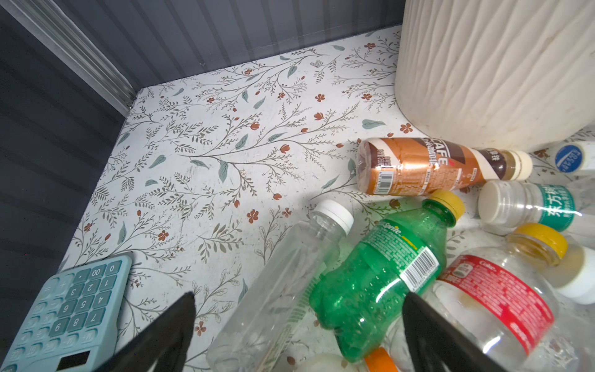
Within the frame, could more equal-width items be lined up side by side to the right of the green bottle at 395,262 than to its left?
no
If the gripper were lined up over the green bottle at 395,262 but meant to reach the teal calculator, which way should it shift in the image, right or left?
left
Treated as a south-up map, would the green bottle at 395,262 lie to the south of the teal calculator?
yes
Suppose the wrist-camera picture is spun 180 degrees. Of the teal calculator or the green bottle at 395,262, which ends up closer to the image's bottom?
the green bottle
